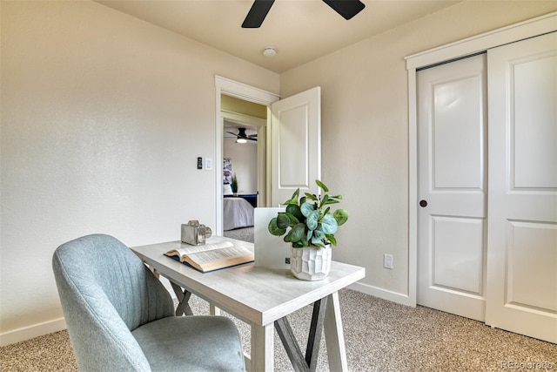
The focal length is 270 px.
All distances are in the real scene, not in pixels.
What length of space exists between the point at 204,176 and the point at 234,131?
5153 mm

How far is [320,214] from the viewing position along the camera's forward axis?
90cm

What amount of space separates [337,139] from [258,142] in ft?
6.85

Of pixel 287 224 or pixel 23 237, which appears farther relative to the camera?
pixel 23 237

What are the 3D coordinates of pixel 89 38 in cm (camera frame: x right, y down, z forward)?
(-138, -107, 197)

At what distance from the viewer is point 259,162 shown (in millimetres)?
4523

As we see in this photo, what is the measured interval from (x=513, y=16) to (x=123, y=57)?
2.79 meters

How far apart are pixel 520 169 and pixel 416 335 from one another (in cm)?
128

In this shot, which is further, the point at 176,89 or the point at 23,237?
the point at 176,89

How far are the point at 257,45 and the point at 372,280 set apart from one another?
245cm

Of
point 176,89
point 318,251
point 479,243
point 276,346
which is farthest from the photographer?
point 176,89

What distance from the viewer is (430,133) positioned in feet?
7.16

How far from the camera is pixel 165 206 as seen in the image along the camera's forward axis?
2.35 meters

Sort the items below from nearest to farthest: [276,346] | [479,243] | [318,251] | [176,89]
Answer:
1. [318,251]
2. [276,346]
3. [479,243]
4. [176,89]

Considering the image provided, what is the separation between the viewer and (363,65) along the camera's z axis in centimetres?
253

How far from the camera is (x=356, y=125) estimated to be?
2.58 m

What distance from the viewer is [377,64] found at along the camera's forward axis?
244cm

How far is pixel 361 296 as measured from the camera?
8.00 feet

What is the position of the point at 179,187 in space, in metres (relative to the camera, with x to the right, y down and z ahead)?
(-0.88, 0.02, 2.43)

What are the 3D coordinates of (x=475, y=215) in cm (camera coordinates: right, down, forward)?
(144, 22, 198)

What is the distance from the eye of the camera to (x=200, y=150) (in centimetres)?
257

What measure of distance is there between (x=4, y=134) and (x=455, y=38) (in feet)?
10.3
